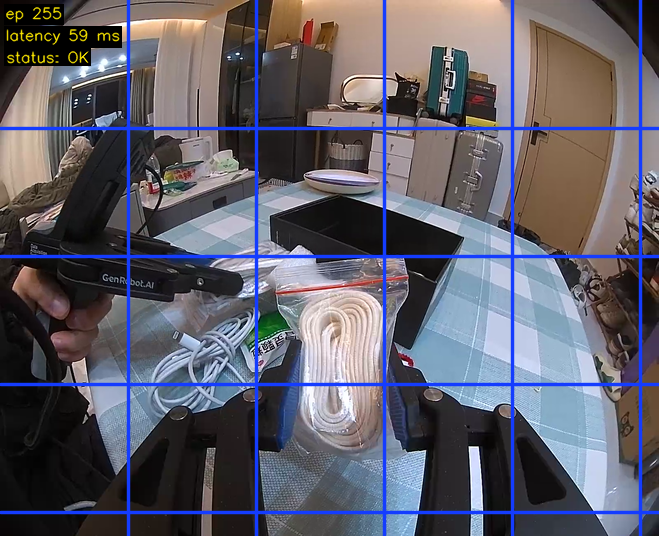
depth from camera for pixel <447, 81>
~125.0 cm
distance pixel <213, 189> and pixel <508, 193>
~226.2 cm
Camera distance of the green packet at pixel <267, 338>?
~19.4 cm
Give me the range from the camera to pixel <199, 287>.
~15.9 cm
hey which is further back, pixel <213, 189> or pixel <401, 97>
Pixel <401, 97>
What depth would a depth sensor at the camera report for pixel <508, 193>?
~180.0 cm
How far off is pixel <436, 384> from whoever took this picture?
~18.8 cm
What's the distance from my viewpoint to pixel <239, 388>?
~16.9 cm
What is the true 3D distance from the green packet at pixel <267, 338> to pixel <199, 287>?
~6.8 cm
